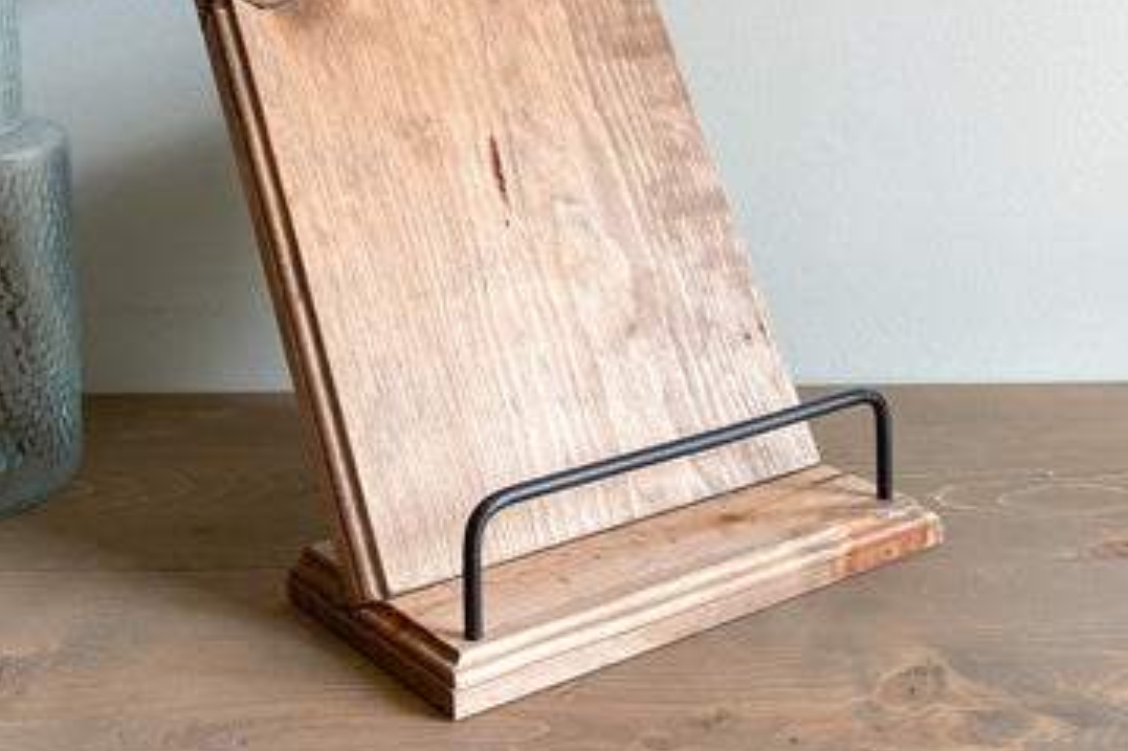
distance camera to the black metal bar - 862 mm
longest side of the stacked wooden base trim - 210 mm
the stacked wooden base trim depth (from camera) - 853 mm
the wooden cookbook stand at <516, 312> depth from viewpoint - 913 mm
